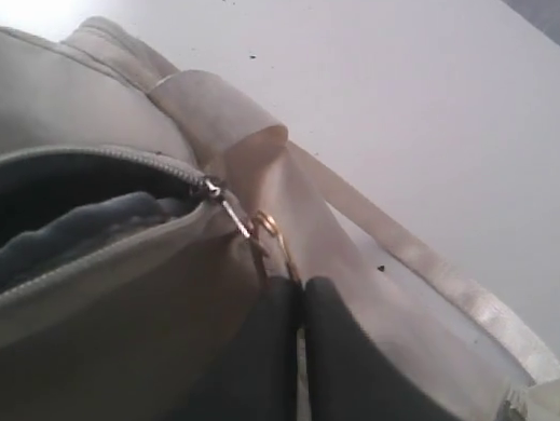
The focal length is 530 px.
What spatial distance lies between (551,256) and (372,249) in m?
0.115

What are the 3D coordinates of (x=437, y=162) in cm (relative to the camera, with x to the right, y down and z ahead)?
(11.6, -3.5, 38.8)

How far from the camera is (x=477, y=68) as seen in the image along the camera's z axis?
434 millimetres

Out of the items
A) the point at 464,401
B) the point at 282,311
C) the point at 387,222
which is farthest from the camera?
the point at 387,222

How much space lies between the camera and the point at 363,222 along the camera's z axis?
1.197ft

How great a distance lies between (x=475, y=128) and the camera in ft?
1.319

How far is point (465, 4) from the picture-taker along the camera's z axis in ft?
1.561

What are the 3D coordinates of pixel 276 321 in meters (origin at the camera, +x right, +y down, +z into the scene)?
(-0.001, 0.020, 0.097)

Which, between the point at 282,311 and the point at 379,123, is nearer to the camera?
the point at 282,311

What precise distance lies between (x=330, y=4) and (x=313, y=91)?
110 millimetres

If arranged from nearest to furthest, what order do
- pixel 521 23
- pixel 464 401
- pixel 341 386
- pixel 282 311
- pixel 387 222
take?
pixel 341 386
pixel 282 311
pixel 464 401
pixel 387 222
pixel 521 23

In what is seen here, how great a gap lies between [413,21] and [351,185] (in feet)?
0.618

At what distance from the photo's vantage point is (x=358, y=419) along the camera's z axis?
0.068 meters

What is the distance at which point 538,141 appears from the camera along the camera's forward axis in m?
0.393

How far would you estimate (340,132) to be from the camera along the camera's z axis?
0.407 meters

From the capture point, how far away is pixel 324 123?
1.355ft

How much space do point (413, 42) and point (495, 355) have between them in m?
0.269

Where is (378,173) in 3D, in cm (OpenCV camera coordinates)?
(7.2, -2.7, 38.6)

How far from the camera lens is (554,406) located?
298 millimetres

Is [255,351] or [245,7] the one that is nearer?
[255,351]

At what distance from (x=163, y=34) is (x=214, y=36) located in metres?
0.046

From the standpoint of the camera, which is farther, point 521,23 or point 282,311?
point 521,23

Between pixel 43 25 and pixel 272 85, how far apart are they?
0.228 m
